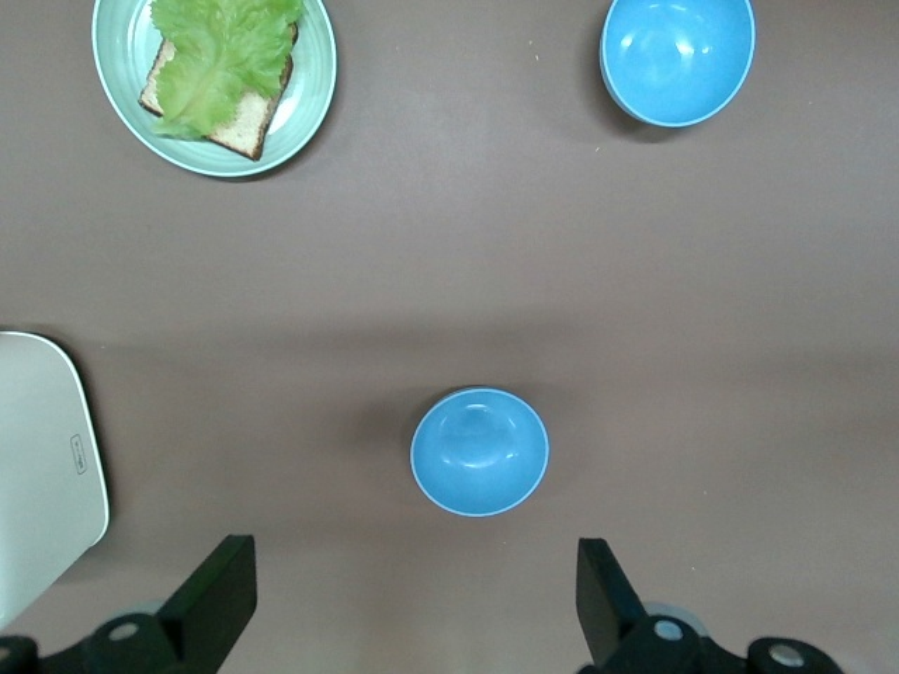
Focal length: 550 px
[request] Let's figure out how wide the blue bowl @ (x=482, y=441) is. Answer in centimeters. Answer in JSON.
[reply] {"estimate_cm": 14}
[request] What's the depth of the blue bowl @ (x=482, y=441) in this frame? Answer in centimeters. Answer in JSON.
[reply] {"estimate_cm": 57}
